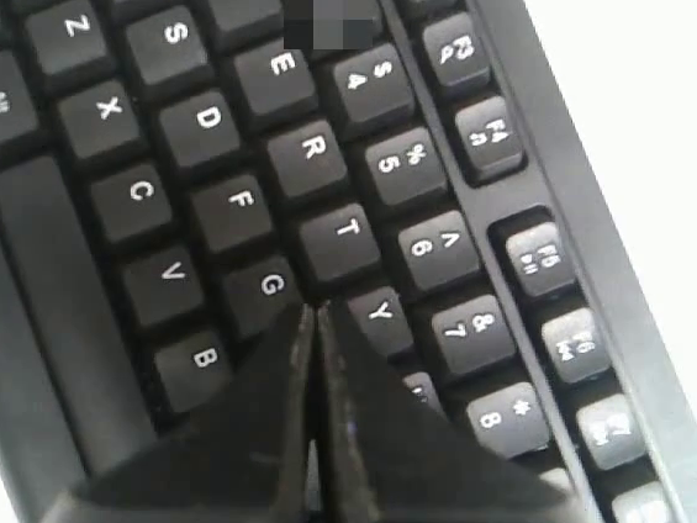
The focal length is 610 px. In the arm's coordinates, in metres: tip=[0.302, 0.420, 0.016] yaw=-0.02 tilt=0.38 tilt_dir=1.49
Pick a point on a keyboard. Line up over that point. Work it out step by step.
Keyboard: at (144, 175)
Going straight down, the gripper lands at: (313, 371)
Gap right in the picture ≈ -0.036 m
Gap up in the picture ≈ 0.041 m
Picture right, in the arm's axes = (cos(yaw), sin(yaw)) = (cos(-0.02), sin(-0.02)) = (1.000, -0.020)
Picture up, in the arm's axes = (-sin(yaw), cos(yaw)) = (0.020, 1.000)
Move = gap right · picture right + gap up · picture up = -0.036 · (1.000, -0.020) + 0.041 · (0.020, 1.000) = (-0.035, 0.042) m
Goal = tip + move = (0.302, 0.420) + (-0.035, 0.042) = (0.267, 0.462) m
Length of the move = √((-0.035)² + 0.042²) = 0.055 m
Already lined up (within 0.02 m)? 0.055 ≥ 0.02, so no
